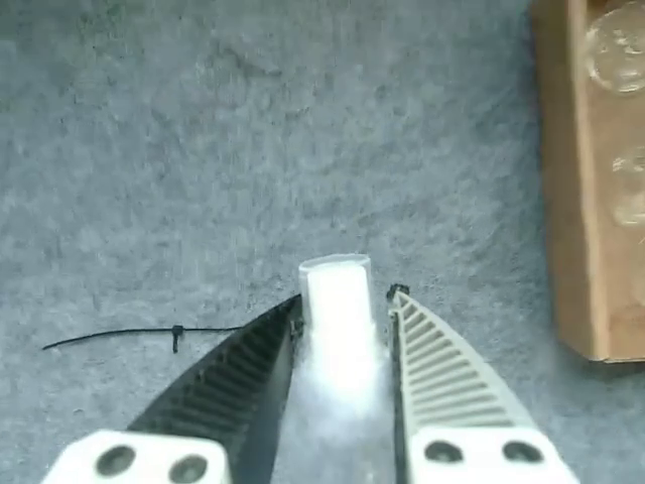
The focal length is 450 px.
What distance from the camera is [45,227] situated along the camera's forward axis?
0.790ft

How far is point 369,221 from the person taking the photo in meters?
0.218

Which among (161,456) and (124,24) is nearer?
(161,456)

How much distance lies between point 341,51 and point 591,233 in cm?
13.1

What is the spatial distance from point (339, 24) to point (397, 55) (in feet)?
0.100

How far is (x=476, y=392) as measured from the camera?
0.299 ft

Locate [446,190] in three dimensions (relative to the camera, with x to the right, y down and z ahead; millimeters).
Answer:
(58, -24, 212)

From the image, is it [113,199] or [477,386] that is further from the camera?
[113,199]

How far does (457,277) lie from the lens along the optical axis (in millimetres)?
216

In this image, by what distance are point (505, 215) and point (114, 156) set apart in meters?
0.194

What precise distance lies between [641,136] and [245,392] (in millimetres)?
200

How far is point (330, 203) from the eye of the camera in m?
0.220

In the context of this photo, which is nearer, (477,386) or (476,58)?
(477,386)

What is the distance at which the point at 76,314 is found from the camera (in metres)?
0.244

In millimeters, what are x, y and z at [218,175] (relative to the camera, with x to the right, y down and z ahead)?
(-52, -33, 225)

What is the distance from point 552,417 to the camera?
0.217 m

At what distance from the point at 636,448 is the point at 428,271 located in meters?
0.128

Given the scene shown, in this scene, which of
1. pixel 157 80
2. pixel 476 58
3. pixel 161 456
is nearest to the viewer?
pixel 161 456

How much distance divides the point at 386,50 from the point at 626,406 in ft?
0.653

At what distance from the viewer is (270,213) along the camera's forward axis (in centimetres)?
22.4

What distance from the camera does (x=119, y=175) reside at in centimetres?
23.3

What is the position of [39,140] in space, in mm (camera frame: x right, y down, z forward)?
(-146, -52, 236)

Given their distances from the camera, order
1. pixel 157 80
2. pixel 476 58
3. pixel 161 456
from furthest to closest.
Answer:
pixel 157 80
pixel 476 58
pixel 161 456
